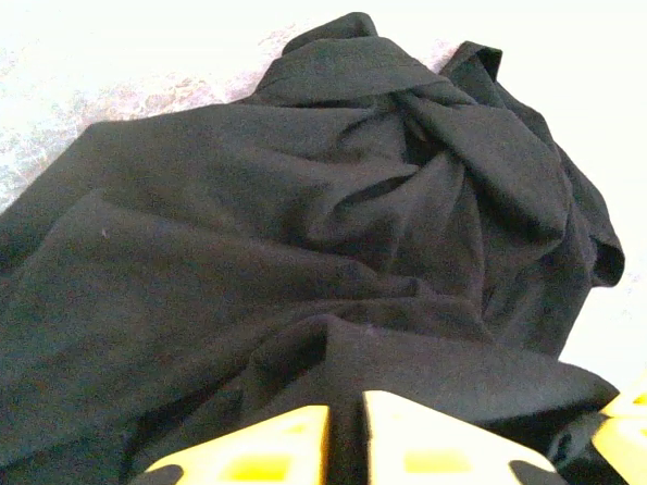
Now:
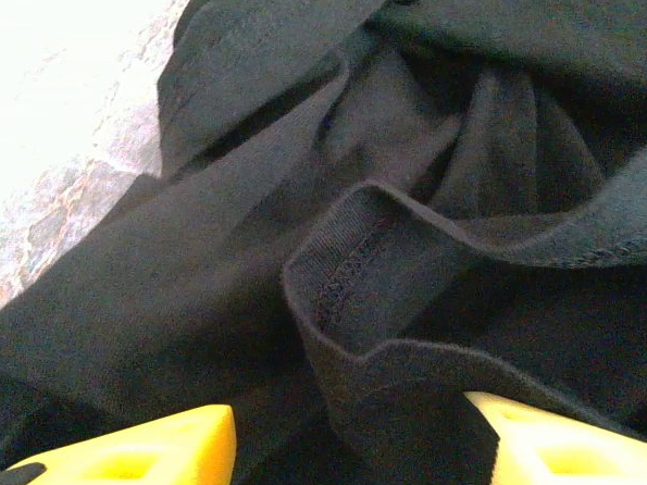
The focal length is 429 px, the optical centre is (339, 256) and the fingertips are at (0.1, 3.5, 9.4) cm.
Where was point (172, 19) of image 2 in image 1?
[287, 34]
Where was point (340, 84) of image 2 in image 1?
[368, 114]
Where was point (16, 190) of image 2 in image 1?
[153, 72]
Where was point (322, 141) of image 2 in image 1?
[343, 136]
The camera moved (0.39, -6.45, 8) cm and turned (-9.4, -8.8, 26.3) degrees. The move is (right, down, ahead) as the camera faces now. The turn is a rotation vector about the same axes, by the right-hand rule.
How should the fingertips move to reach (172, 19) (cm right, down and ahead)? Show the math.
In image 1: (287, 34)
Lens distortion: small
Without the rotation = (287, 34) rotated by (9.4, 8.8, -26.3) degrees = (233, -18)
Parallax in x = 233 - 172 = 61 px
Pixels from centre = 233 - 339 = -106 px
Depth = (focal length * move right - pixels from centre * move ahead) / parallax = (429 * 0.39 - (-106) * 8) / 61 = (167.31 - (-848)) / 61 = 1015.31 / 61 = 16.6 cm
Right of the camera: about -6.6 cm
Down from the camera: about -9.3 cm
Offset = (right, down, depth) - fingertips = (-6.6, -9.3, 16.6) - (0.1, 3.5, 9.4) = (-6.7, -12.8, 7.2) cm
Is that point where the fingertips would close? no
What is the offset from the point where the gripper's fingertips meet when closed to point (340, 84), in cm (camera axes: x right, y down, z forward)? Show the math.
In image 1: (368, 114)
Lens distortion: small
Without the rotation = (368, 114) rotated by (9.4, 8.8, -26.3) degrees = (349, 17)
Parallax in y = 17 - 84 = -67 px
Pixels from centre = 17 - 256 = -239 px
Depth = (focal length * move down - pixels from centre * move ahead) / parallax = (429 * (-6.45) - (-239) * 8) / (-67) = (-2767.05 - (-1912)) / (-67) = -855.05 / (-67) = 12.8 cm
Right of the camera = (x - centre x) * depth / focal length = (340 - 339) * 12.8 / 429 = 0.0 cm
Down from the camera = (y - centre y) * depth / focal length = (84 - 256) * 12.8 / 429 = -5.1 cm
Offset = (right, down, depth) - fingertips = (0.0, -5.1, 12.8) - (0.1, 3.5, 9.4) = (-0.1, -8.6, 3.4) cm
Is that point where the fingertips would close? no
